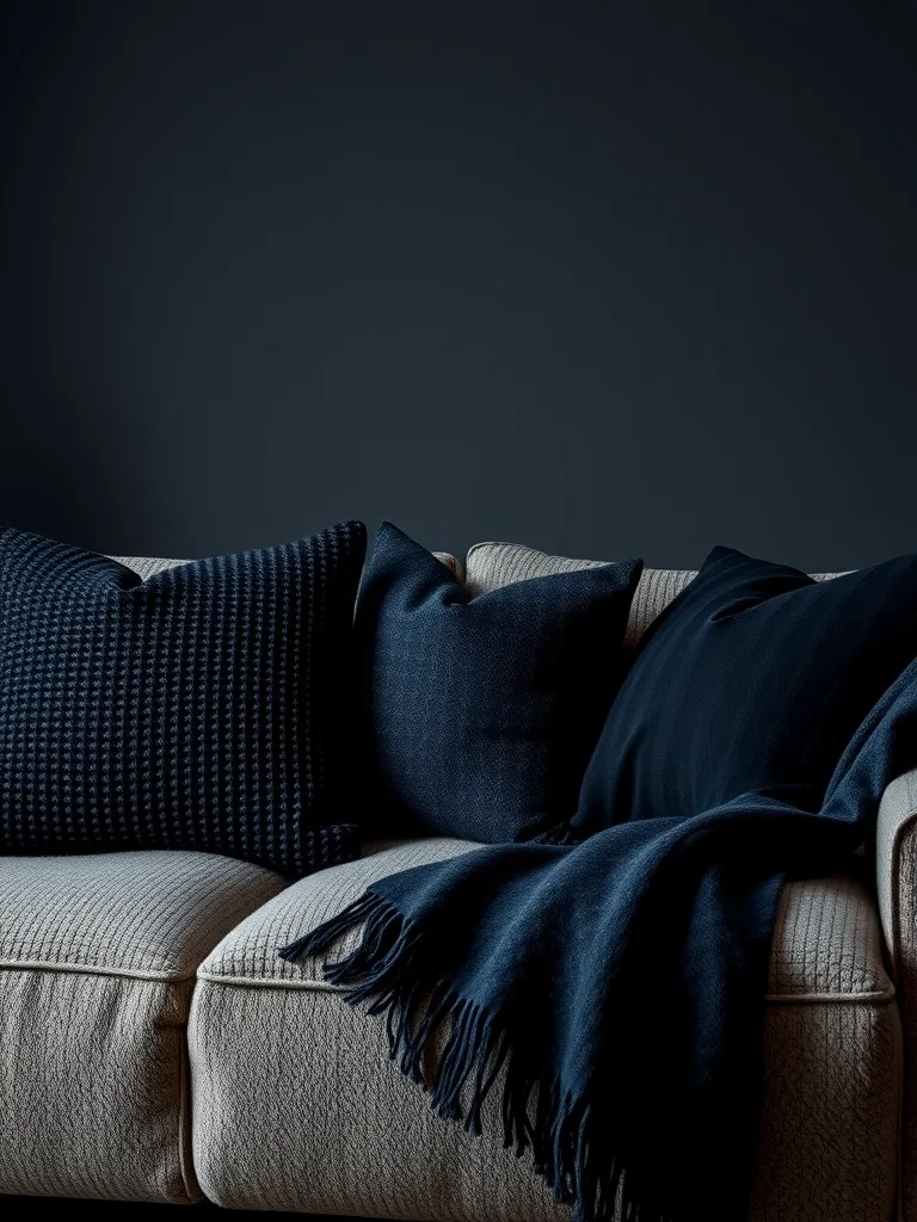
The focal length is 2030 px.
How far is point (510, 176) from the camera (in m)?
4.362
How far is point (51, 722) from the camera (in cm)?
300.8
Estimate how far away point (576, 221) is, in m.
4.335
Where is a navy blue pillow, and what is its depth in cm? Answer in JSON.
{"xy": [485, 691], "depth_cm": 307.7}
